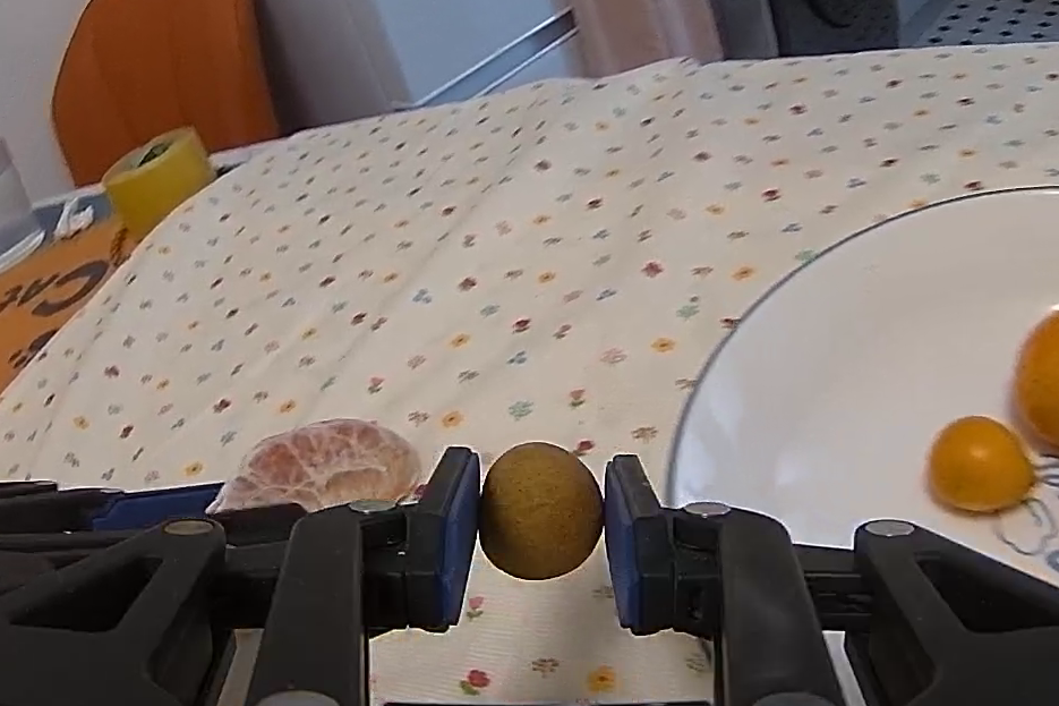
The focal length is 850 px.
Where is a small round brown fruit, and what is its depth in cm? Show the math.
Pixel: (541, 524)
Endpoints: (540, 442), (540, 580)
Size in the image = 580 - 442 = 138 px
Real size ≈ 2.1 cm
Distance from the camera = focal length * real size / size in the image = 850 * 2.1 / 138 = 12.9 cm
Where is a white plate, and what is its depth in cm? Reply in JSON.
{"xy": [808, 314], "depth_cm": 23.8}
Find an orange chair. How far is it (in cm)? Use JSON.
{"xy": [162, 53], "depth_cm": 113.4}
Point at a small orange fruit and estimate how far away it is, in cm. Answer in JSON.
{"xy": [983, 461], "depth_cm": 18.6}
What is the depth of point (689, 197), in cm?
36.7
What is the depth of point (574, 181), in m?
0.424
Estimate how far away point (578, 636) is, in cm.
20.6
